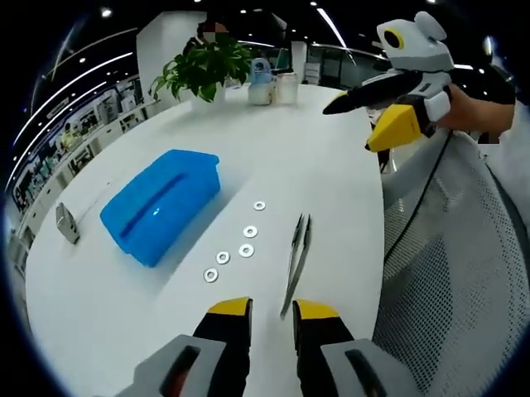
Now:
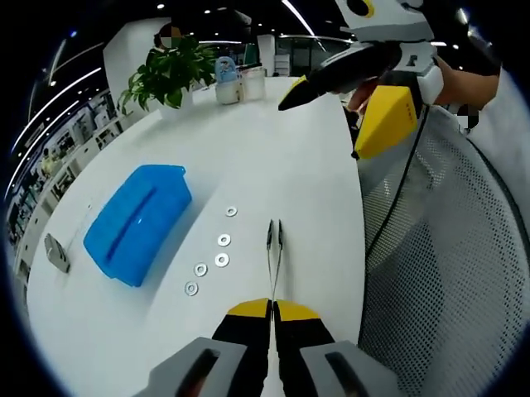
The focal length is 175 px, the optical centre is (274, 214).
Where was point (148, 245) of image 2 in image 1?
[171, 226]
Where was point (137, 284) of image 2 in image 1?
[152, 265]
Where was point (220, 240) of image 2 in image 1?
[246, 231]
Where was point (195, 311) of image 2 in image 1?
[211, 298]
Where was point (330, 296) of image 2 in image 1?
[348, 297]
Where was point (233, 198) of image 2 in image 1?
[262, 193]
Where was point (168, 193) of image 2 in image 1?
[199, 179]
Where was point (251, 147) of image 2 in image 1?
[281, 148]
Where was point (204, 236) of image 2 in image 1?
[230, 225]
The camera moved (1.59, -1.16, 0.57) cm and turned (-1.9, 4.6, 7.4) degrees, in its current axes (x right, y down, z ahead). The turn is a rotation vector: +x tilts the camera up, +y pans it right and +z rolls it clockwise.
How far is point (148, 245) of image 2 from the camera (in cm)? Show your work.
In image 1: (171, 226)
Lens distortion: too large to triangulate
Estimated depth ≈ 16.6 cm
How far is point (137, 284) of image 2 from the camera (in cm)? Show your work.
In image 1: (152, 265)
Lens distortion: too large to triangulate
Estimated depth ≈ 14.9 cm
